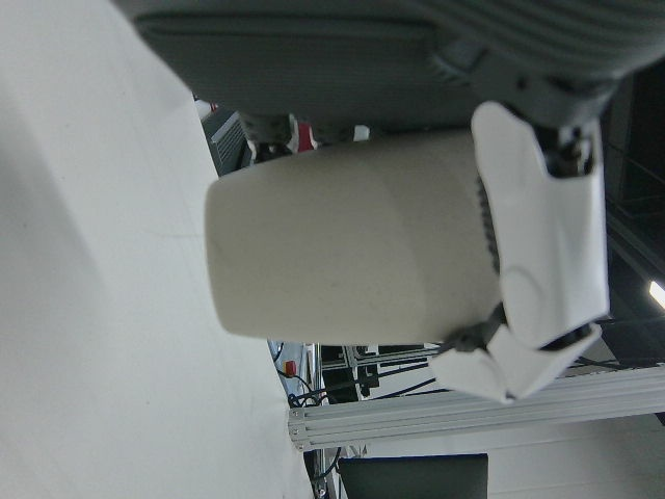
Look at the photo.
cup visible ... yes
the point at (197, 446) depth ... 40.5 centimeters
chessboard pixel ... no chessboard visible
